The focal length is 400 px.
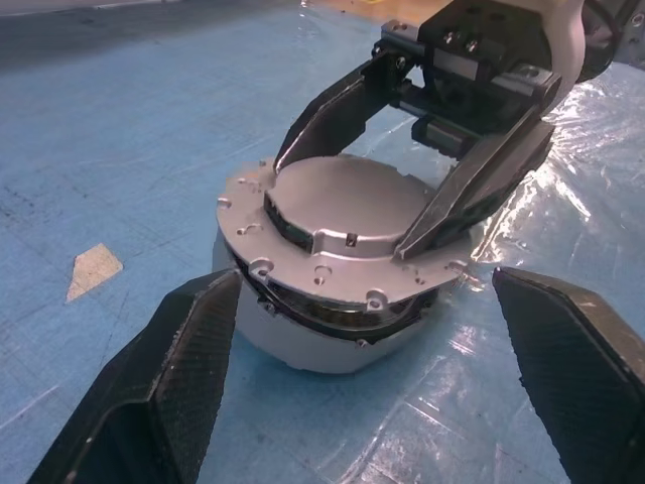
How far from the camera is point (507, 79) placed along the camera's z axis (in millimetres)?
141

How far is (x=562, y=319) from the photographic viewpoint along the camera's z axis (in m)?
0.074

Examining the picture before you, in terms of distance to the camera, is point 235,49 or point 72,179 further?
point 235,49

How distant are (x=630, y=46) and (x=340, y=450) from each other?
236mm

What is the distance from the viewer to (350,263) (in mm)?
120

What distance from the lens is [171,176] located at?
10.00 inches

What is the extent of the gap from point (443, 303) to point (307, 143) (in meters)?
0.100

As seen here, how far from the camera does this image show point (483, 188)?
0.126 meters

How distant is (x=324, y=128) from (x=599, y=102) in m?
0.407

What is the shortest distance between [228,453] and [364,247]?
0.085 metres

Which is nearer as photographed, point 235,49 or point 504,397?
point 504,397

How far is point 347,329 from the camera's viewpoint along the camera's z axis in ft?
0.416

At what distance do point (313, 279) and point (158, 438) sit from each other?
6.2cm

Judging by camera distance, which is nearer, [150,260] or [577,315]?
[577,315]

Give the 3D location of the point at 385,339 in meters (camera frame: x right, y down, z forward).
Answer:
(0.020, 0.031, 0.134)

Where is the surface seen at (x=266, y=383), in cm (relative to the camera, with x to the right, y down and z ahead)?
(-2.3, 5.3, 15.3)

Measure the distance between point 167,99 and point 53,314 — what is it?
0.240 m

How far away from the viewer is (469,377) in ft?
0.529

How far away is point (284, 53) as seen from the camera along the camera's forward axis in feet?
1.524

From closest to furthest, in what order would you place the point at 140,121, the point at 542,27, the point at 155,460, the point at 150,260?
the point at 155,460 < the point at 542,27 < the point at 150,260 < the point at 140,121

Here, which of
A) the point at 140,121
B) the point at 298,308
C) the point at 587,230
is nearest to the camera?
the point at 298,308

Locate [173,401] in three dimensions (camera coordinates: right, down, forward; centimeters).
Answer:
(-2.5, 2.5, 6.4)

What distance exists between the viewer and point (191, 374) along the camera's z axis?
71 mm
